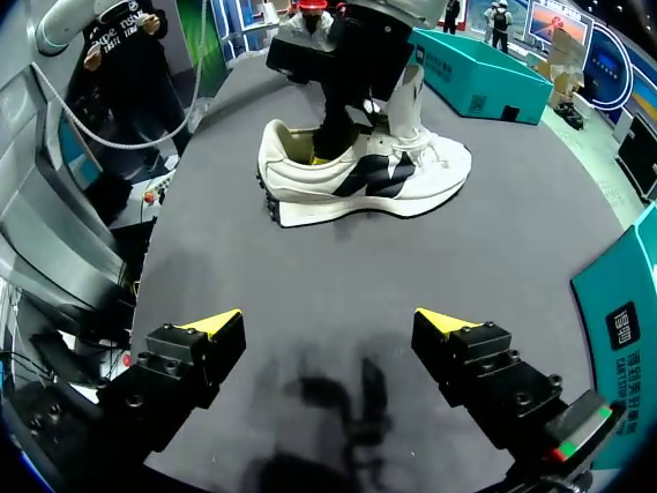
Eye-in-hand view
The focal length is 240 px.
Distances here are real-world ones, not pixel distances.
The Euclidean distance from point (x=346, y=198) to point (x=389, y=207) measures 5.6 cm.
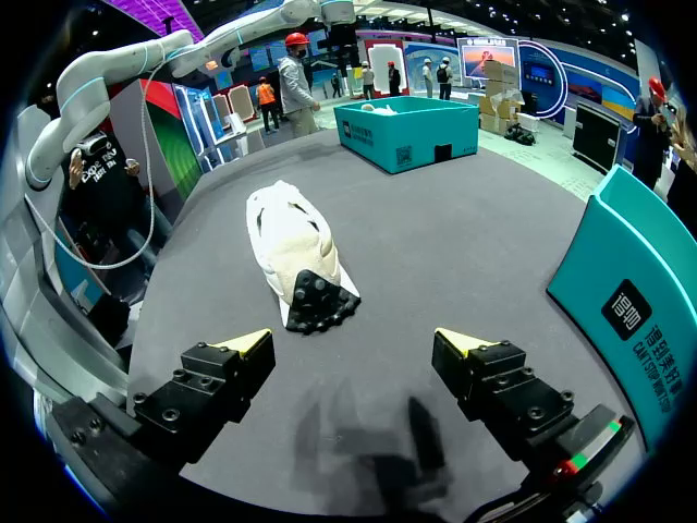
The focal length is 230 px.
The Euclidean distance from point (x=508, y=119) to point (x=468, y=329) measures 433.7 cm.
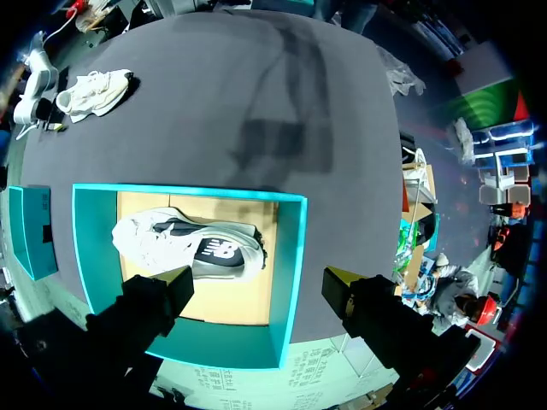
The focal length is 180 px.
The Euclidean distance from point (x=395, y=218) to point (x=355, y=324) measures 43.6 cm.
